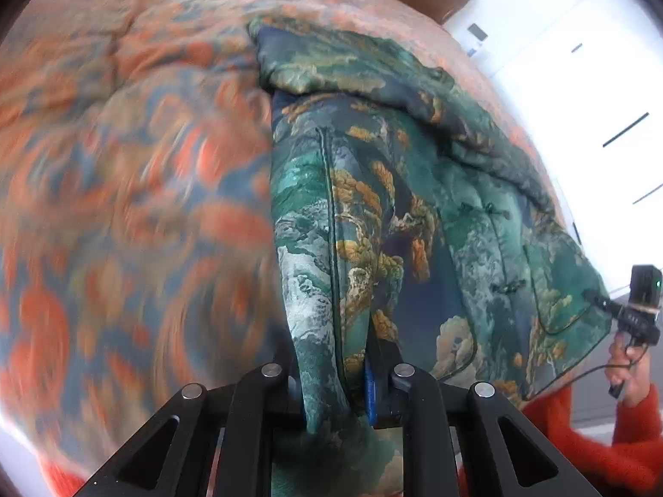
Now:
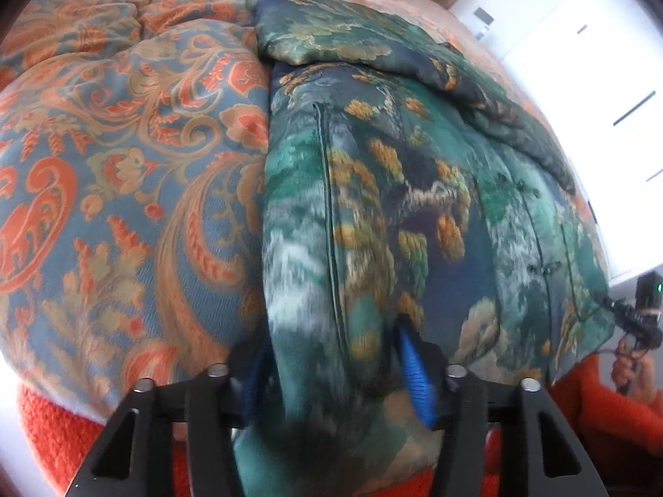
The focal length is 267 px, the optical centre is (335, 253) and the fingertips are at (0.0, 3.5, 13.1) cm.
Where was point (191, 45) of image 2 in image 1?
[160, 111]
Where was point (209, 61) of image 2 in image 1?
[182, 131]
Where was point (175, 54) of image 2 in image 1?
[144, 121]
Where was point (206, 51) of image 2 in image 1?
[177, 118]
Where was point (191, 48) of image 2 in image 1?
[159, 115]
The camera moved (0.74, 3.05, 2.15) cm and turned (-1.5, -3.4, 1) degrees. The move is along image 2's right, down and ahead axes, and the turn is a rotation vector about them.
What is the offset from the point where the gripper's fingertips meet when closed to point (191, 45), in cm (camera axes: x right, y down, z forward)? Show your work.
Same point in image 1: (160, 111)
Lens distortion: too large to triangulate
Estimated depth: about 14.6 cm
Right of the camera: about -12.0 cm
Down from the camera: about -17.4 cm
From the fingertips = (right, down, depth) - fingertips = (-12.0, -17.4, 14.6) - (0.0, 3.5, 13.1) = (-12.0, -20.9, 1.5) cm
If I closed now, would that point be between the fingertips? no
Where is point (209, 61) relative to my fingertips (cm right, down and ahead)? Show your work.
Same point in image 1: (182, 131)
Lens distortion: too large to triangulate
Estimated depth: about 14.5 cm
Right of the camera: about -9.5 cm
Down from the camera: about -14.5 cm
From the fingertips = (right, down, depth) - fingertips = (-9.5, -14.5, 14.5) - (0.0, 3.5, 13.1) = (-9.5, -18.0, 1.4) cm
If I closed now, would that point be between the fingertips? no
